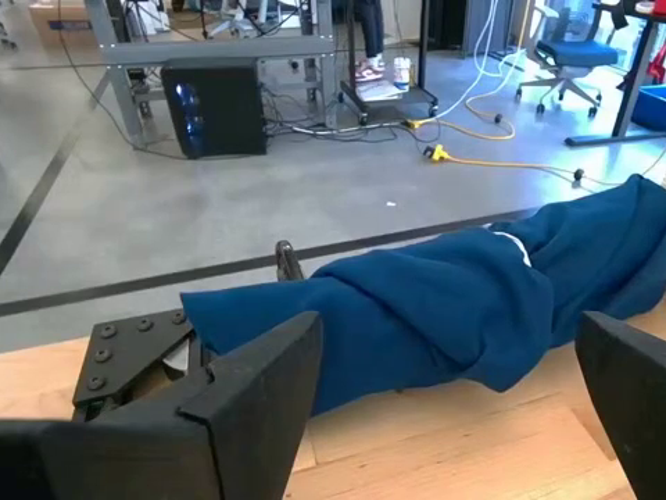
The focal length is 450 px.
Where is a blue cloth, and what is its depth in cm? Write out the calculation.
Position in the image: (441, 313)
Edges: (430, 240), (466, 378)
Apparent span = √((466 − 430)² + (378 − 240)²) = 143 px
True span ≈ 7.7 cm
Depth = focal length × true span ÷ apparent span = 450 × 7.7 ÷ 143 = 24.2 cm
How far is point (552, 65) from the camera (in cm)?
332.7
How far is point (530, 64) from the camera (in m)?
3.957
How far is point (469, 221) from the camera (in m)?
2.048
